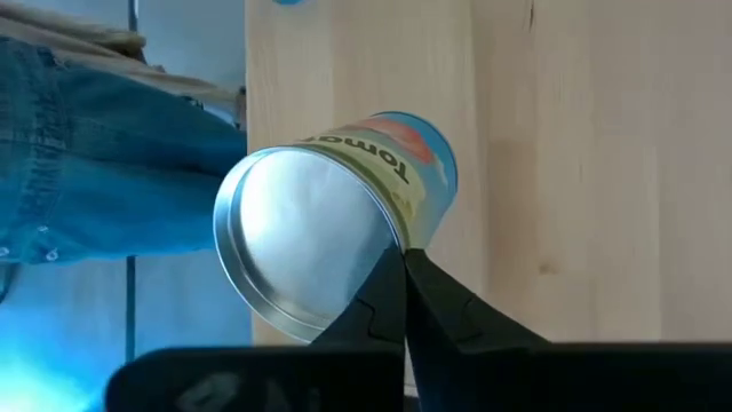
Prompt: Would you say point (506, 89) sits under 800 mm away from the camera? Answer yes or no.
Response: yes

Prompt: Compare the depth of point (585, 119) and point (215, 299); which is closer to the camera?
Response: point (585, 119)

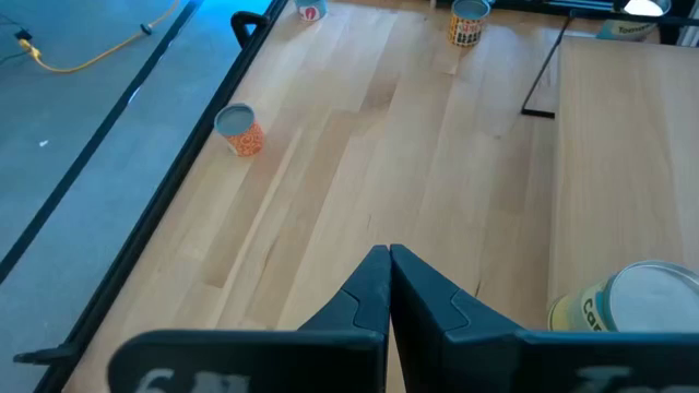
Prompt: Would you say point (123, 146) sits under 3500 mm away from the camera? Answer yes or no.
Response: yes

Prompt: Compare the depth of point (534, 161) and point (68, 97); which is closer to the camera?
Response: point (534, 161)

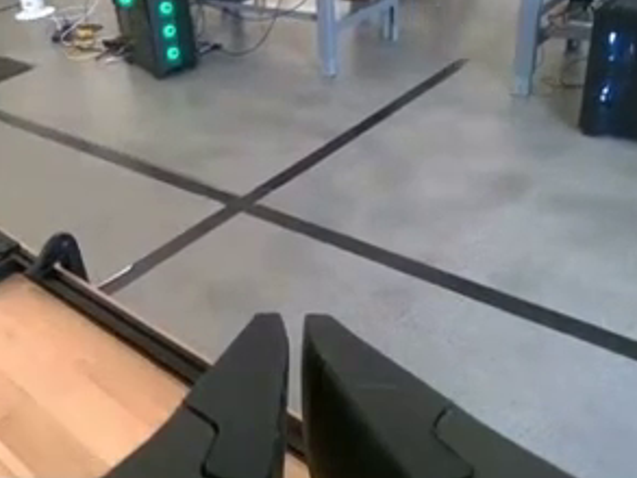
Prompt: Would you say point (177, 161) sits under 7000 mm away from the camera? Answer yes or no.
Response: yes

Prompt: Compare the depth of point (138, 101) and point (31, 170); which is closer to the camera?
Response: point (31, 170)

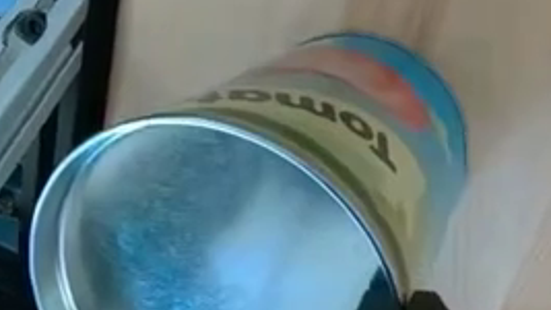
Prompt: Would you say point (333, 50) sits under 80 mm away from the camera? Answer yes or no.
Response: no

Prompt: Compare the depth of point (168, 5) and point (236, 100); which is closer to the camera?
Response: point (236, 100)

